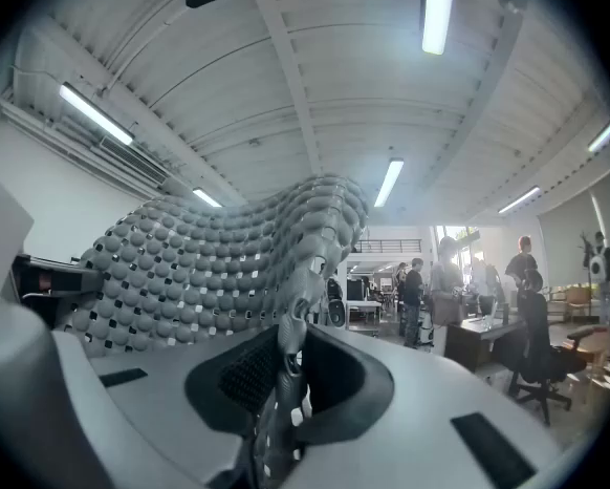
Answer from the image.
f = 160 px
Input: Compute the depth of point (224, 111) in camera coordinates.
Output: 134.0 cm.
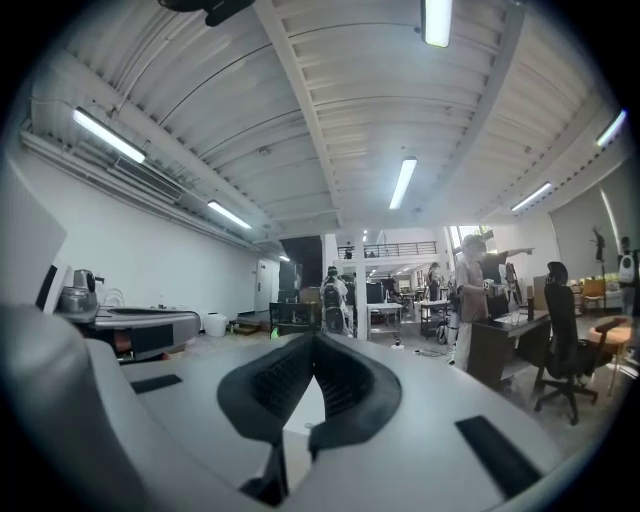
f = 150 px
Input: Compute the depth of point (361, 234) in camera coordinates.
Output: 354.3 cm.
